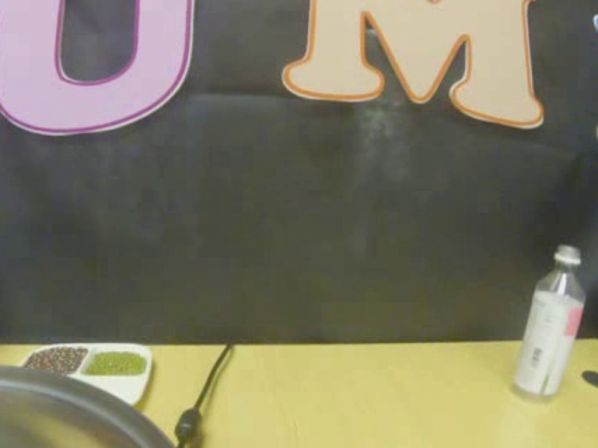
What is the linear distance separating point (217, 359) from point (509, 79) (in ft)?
1.897

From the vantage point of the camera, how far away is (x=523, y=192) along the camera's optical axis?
1.923 ft

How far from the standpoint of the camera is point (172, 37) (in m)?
0.484

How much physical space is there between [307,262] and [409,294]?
15.0 centimetres

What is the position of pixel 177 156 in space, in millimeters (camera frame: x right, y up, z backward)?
(-139, 96, -514)

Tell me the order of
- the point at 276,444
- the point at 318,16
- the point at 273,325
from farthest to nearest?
the point at 273,325 > the point at 318,16 > the point at 276,444

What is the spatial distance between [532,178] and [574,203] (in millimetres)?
97

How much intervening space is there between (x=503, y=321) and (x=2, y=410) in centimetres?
64.6

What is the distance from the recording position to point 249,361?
0.511 m

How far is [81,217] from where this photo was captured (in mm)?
508

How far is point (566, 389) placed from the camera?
479mm

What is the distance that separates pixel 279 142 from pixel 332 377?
31.9 cm

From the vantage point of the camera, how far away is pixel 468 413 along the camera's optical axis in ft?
1.366

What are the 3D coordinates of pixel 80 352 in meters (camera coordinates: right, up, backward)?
(-0.248, -0.153, -0.444)

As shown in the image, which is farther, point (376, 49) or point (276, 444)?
point (376, 49)

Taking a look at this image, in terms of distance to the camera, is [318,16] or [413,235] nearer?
[318,16]

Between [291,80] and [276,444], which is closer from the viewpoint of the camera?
[276,444]

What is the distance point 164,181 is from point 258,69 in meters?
0.189

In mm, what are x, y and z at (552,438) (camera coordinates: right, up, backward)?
(279, -230, -368)

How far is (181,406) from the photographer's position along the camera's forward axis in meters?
0.392

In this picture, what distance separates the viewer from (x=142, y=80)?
491mm

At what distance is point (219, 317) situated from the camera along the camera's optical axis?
555mm

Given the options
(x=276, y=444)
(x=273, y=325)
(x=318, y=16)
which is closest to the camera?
(x=276, y=444)
